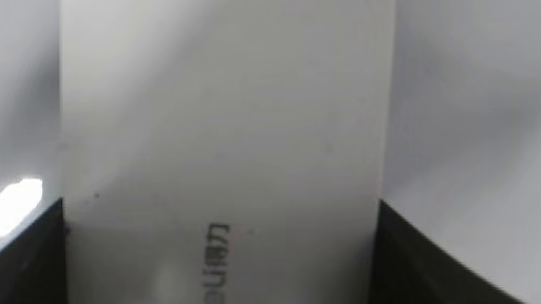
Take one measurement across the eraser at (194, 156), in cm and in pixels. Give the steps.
Physical span ~ 5.8 cm
Edge pixels: (63, 156), (383, 156)
Span in the image = 383 - 63 = 320 px
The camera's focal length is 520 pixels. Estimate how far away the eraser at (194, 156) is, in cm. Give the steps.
Depth = focal length * physical span / span in the image = 520 * 5.8 / 320 = 9.4 cm
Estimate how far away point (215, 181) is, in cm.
9.5
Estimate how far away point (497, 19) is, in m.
0.142
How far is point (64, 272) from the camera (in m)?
0.100
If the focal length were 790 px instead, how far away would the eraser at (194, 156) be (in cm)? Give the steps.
Depth = focal length * physical span / span in the image = 790 * 5.8 / 320 = 14.3 cm
